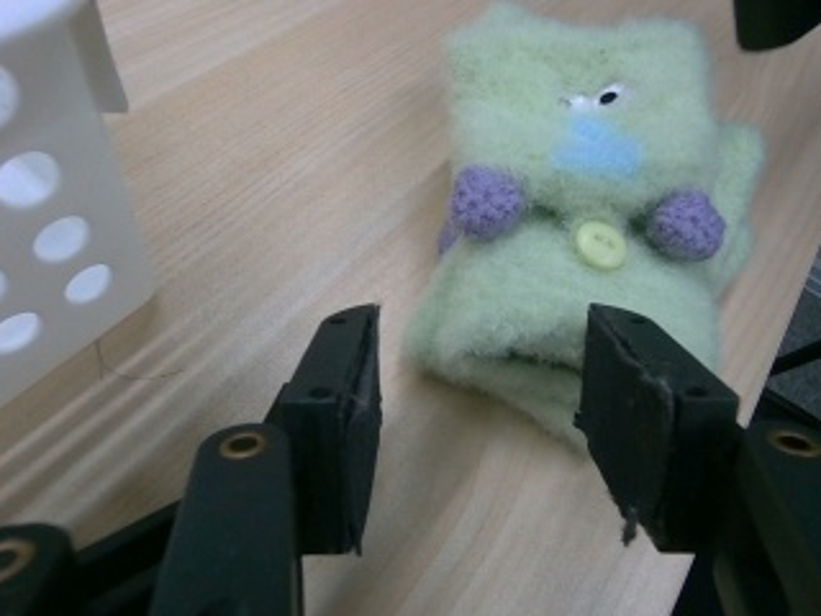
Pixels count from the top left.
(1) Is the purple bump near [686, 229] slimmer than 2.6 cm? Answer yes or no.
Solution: Yes.
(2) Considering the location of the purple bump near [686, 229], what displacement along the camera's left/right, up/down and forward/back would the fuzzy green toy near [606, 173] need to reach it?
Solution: Right: 1.6 cm, then down: 1.3 cm, then back: 0.4 cm.
